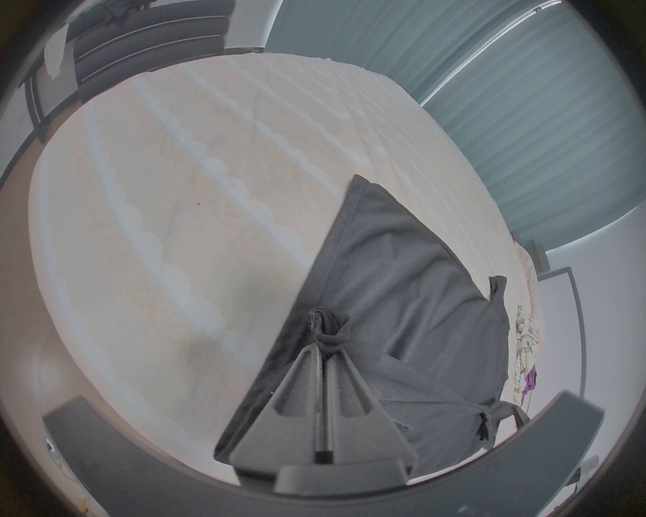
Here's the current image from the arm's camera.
does pixel (330, 301) sit further than 2.6 inches away from the lens yep
Depth estimate for pixel (284, 130), please. 6.7 inches
Pixel (264, 391) is less than 1 inch from camera, true? nope
Along the viewing direction, how far away is pixel (408, 187)? 9.6 inches
How far do you reckon pixel (284, 130) is from pixel (391, 123)? 12.5 inches
Does pixel (179, 337) appear deeper in the image than pixel (395, 157)? nope
Is pixel (391, 123) in excess of 5 inches from the lens? yep
